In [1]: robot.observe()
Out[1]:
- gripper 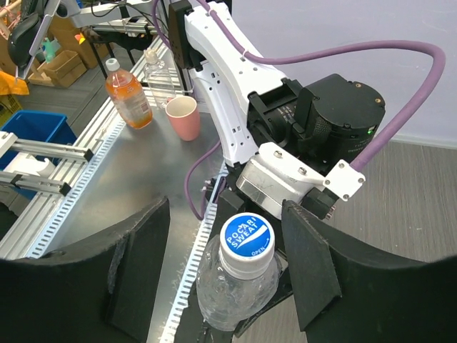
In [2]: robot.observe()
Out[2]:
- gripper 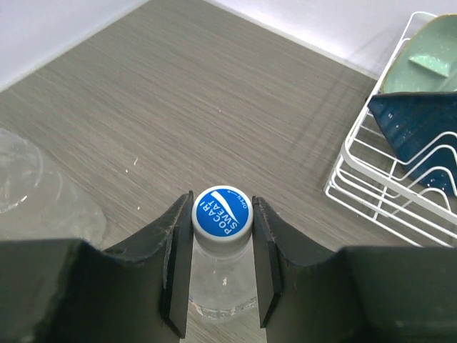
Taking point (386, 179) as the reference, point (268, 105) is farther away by 0.187 meters.
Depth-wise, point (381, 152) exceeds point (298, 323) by 0.314 meters.
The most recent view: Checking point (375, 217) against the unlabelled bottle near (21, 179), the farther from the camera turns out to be point (375, 217).
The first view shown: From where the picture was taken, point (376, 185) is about 0.657 meters away.
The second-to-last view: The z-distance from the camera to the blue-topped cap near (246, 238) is 0.144 meters.
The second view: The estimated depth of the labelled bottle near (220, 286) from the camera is 0.157 meters.
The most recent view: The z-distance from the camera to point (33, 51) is 0.487 meters.
